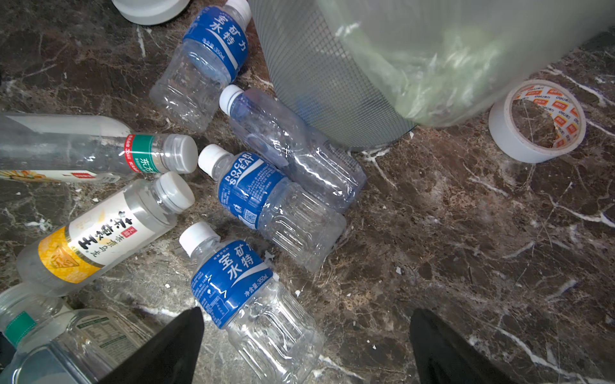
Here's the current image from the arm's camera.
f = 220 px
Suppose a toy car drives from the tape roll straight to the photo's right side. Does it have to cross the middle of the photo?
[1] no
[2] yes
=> 1
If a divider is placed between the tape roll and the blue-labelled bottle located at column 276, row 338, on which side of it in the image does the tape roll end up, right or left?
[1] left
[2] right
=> 2
